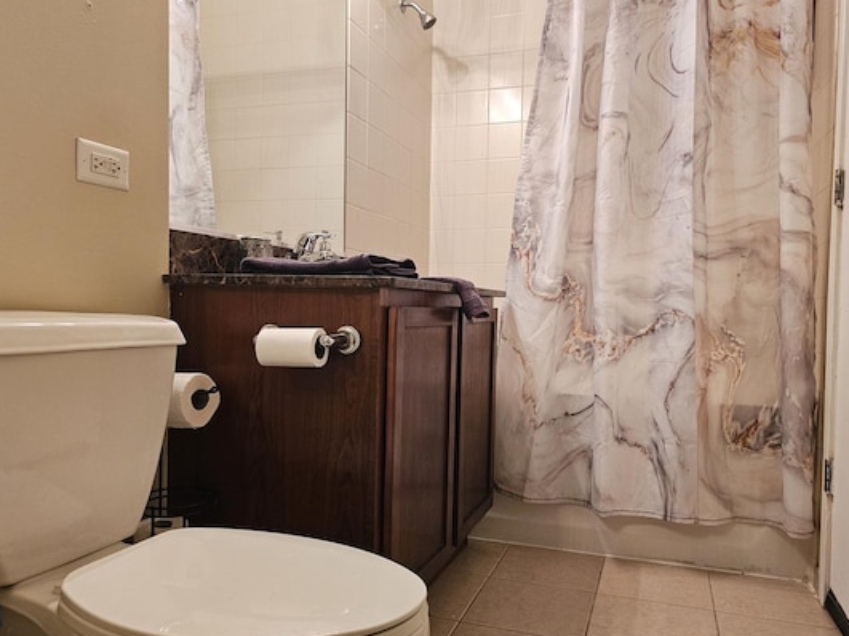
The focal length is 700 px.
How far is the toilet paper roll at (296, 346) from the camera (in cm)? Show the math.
Edges: (253, 345), (330, 349)
True size: about 14.4 cm
Size in pixels = sqrt((330 - 253)^2 + (349 - 345)^2) = 77 px
Depth = focal length * true size / size in pixels = 700 * 14.4 / 77 = 130.9 cm
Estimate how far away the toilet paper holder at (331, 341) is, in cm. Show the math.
Edges: (261, 330), (359, 331)
True size: about 19.0 cm
Size in pixels = sqrt((359 - 261)^2 + (331 - 330)^2) = 98 px
Depth = focal length * true size / size in pixels = 700 * 19.0 / 98 = 135.7 cm
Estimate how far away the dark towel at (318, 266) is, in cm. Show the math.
Edges: (241, 262), (416, 266)
True size: about 36.4 cm
Size in pixels = sqrt((416 - 241)^2 + (266 - 262)^2) = 175 px
Depth = focal length * true size / size in pixels = 700 * 36.4 / 175 = 145.6 cm
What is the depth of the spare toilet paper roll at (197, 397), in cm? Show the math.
Edges: (194, 372), (194, 430)
True size: about 11.2 cm
Size in pixels = 430 - 372 = 58 px
Depth = focal length * true size / size in pixels = 700 * 11.2 / 58 = 135.2 cm
